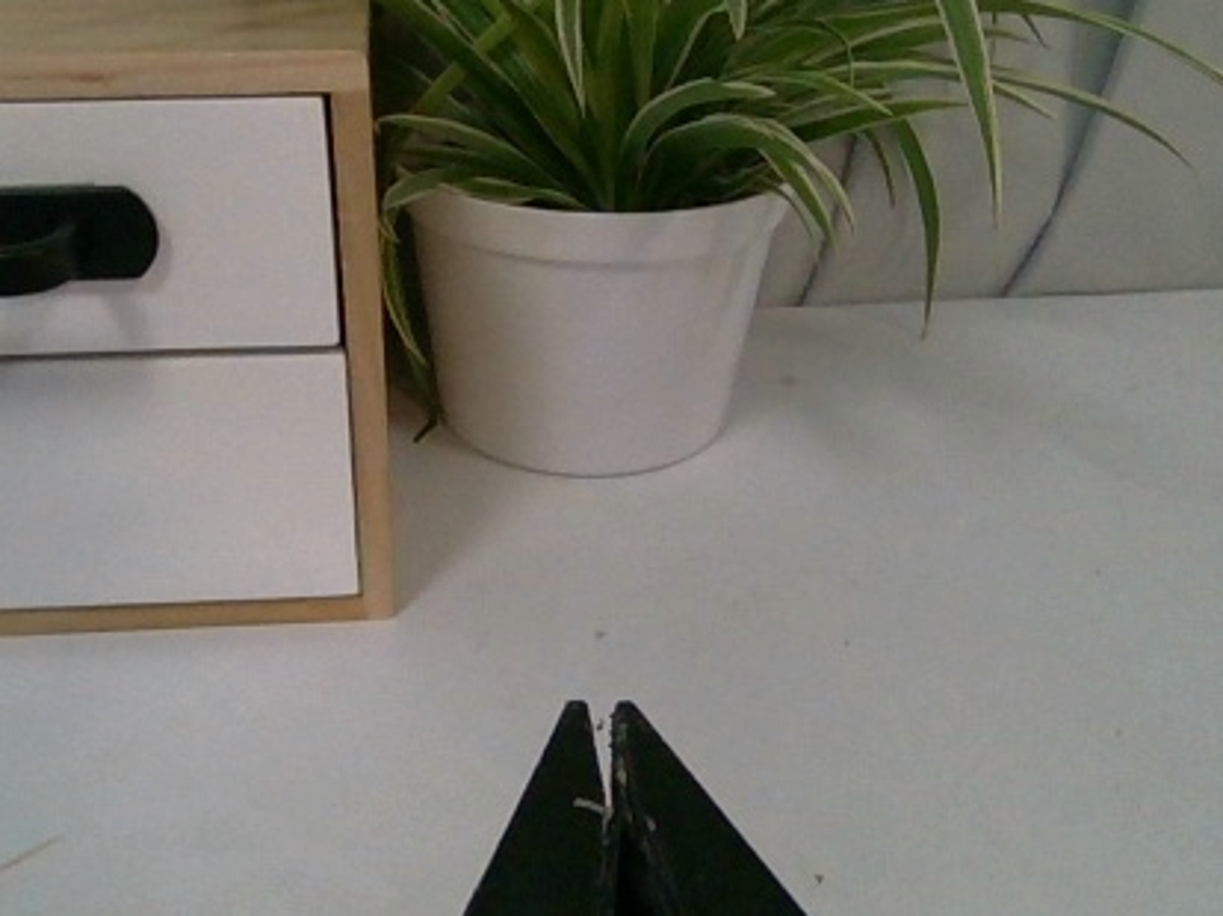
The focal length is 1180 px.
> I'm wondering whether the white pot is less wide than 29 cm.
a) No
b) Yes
b
